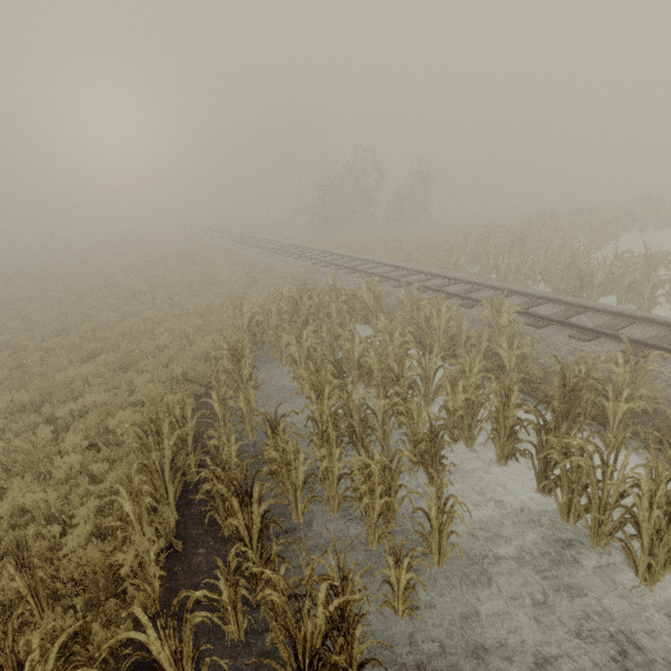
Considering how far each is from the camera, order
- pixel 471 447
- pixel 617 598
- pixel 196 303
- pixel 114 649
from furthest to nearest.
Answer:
1. pixel 196 303
2. pixel 471 447
3. pixel 617 598
4. pixel 114 649

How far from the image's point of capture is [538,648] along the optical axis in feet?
16.3

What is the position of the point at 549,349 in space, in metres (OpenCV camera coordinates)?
(5.24, 0.28, 10.49)

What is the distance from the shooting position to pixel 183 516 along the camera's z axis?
6936 mm

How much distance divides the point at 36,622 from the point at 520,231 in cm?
2169

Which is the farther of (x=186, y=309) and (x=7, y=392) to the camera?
(x=186, y=309)

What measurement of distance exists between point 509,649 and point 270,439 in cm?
404

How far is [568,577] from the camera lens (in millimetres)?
5713

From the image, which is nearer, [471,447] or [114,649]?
[114,649]

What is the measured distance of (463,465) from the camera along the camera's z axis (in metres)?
7.80

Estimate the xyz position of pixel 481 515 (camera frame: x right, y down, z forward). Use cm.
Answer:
(224, 274, 671)

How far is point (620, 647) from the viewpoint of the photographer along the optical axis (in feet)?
16.2

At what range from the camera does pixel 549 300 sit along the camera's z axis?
1308 centimetres

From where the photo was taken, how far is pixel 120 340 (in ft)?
47.1

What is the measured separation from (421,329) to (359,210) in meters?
26.4

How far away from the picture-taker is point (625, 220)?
26.4 m

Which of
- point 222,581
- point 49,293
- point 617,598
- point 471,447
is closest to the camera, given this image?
point 222,581

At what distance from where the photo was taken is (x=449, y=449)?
823 centimetres

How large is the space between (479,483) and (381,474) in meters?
2.32

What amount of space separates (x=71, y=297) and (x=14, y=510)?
17499mm

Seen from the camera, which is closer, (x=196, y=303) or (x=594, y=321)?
(x=594, y=321)
